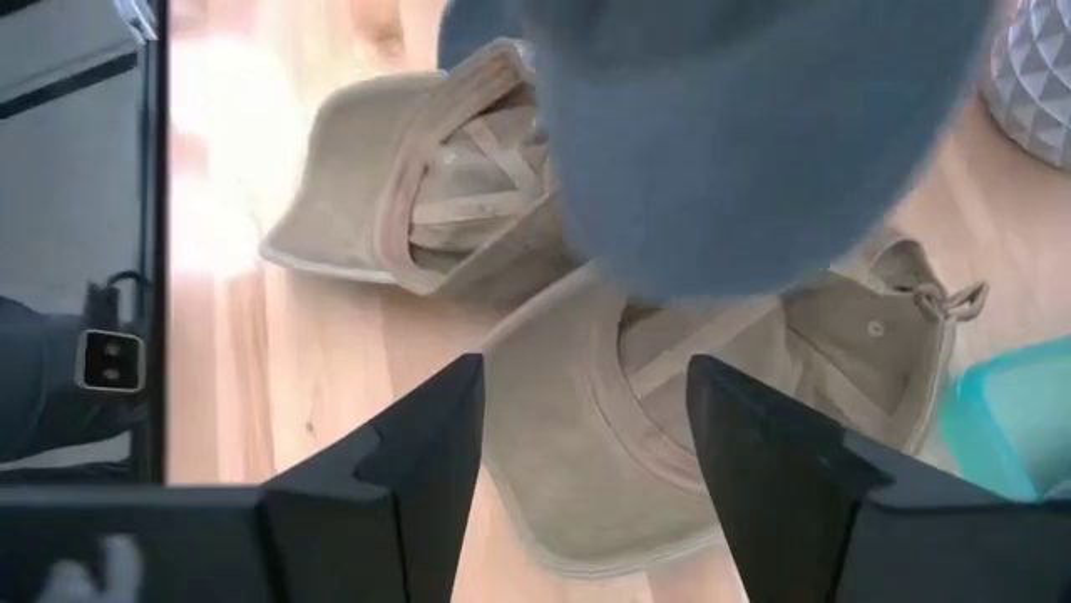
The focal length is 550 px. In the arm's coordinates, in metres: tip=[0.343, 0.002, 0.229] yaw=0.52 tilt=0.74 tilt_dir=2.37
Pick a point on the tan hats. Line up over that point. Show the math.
Tan hats: pixel (671, 417)
Where the gripper would land: (642, 457)
Error right in the image ≈ 0.017 m
Error up in the image ≈ 0.020 m
Image right, in the arm's axes = (cos(yaw), sin(yaw)) = (cos(0.52), sin(0.52)) = (0.868, 0.497)
Image up, in the arm's axes = (-sin(yaw), cos(yaw)) = (-0.497, 0.868)
Move = error right × image right + error up × image up = 0.017 × (0.868, 0.497) + 0.020 × (-0.497, 0.868) = (0.005, 0.026) m
Goal = tip + move = (0.343, 0.002) + (0.005, 0.026) = (0.348, 0.028) m
Length of the move = √(0.005² + 0.026²) = 0.026 m
Lined up already (within 0.02 m)? 0.026 ≥ 0.02, so no
